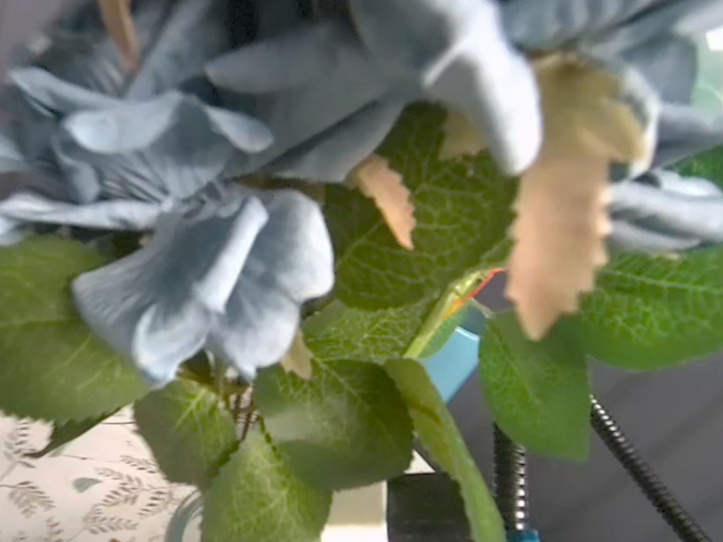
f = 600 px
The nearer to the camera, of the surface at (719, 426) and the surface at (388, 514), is the surface at (388, 514).
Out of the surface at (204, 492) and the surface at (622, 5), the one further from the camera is the surface at (204, 492).
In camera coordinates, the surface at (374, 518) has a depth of 16 cm.
